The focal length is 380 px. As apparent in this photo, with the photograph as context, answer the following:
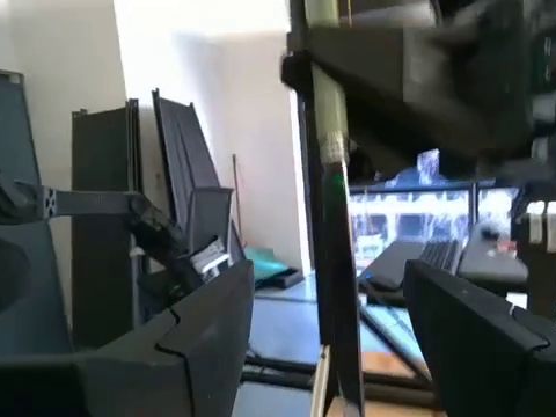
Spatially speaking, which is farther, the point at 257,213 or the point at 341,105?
the point at 257,213

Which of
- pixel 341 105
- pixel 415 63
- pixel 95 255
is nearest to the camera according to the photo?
pixel 415 63

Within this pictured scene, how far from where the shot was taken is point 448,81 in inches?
5.64

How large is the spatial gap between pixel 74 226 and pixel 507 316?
3.24 m

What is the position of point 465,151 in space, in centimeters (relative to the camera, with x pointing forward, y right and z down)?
(14.4, 7.4, -2.3)

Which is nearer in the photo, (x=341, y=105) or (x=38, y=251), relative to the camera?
(x=341, y=105)

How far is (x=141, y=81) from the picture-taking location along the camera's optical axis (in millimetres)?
3029

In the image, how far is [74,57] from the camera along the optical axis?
2.96m

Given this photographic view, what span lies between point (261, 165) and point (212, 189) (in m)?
1.56

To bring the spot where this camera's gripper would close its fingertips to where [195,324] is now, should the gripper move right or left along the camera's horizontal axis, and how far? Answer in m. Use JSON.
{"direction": "left", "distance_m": 0.031}

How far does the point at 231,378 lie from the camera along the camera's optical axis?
0.271 feet

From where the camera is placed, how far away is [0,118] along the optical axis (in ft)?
6.16

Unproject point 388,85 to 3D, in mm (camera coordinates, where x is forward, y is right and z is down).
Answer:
(136, 41, -46)

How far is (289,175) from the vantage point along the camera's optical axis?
3988 mm

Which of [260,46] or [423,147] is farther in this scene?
[260,46]

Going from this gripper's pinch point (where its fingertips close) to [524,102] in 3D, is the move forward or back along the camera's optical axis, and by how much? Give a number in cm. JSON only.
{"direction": "forward", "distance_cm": 2.2}

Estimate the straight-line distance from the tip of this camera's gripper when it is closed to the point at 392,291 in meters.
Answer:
1.06

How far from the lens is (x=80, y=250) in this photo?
288.2cm

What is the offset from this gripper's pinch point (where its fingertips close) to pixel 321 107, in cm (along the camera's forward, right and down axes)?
(5.1, 0.2, -6.2)

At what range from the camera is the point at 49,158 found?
3.10 meters

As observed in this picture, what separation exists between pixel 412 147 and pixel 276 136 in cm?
386.4

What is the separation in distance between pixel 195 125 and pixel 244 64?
1022 mm

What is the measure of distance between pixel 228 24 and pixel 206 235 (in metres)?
2.85

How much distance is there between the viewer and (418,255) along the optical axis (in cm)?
128.5

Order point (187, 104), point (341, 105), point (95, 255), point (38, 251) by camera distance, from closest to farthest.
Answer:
point (341, 105) → point (38, 251) → point (95, 255) → point (187, 104)

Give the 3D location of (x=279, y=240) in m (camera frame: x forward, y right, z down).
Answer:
(4.078, 0.025, 0.346)

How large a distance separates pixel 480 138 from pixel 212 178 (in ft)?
11.48
